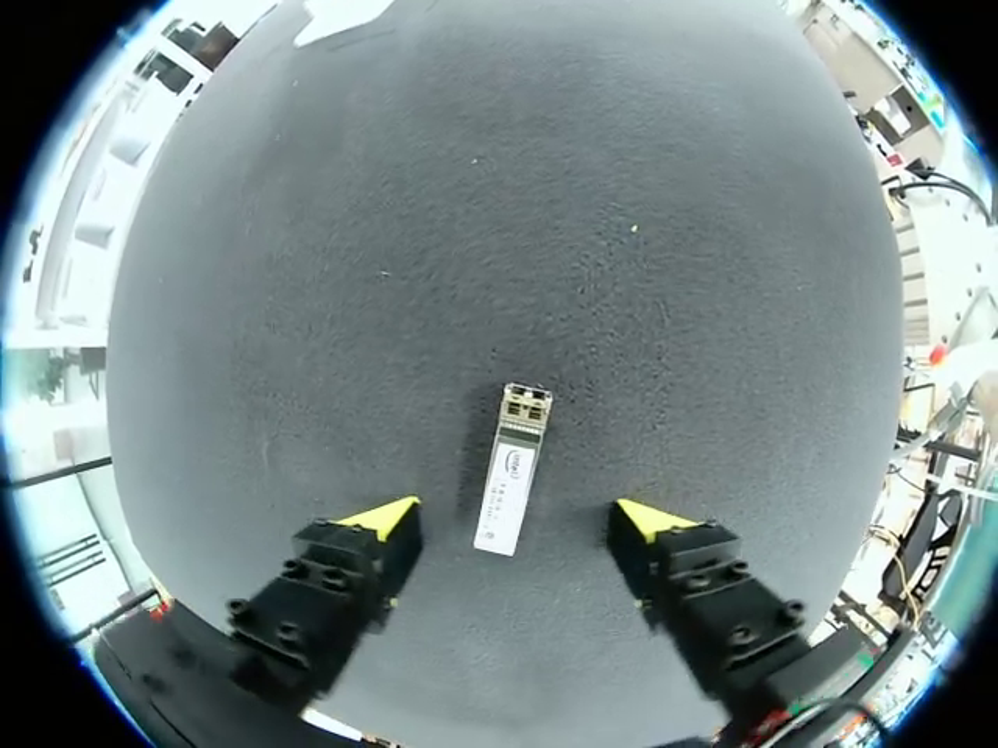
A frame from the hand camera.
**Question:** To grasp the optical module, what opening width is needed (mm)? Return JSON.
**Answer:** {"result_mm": 13}

